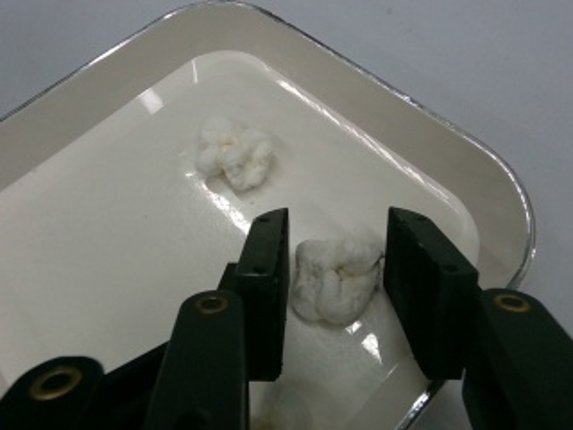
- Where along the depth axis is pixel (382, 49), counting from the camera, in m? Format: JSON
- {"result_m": 0.155}
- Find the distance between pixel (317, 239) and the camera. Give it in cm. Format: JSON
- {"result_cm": 11.7}
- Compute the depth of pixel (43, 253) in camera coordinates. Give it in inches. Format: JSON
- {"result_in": 5.0}
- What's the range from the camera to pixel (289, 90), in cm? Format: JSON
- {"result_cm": 14.7}
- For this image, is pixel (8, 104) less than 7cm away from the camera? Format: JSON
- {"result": false}
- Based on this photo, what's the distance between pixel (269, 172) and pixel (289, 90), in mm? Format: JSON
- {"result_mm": 38}
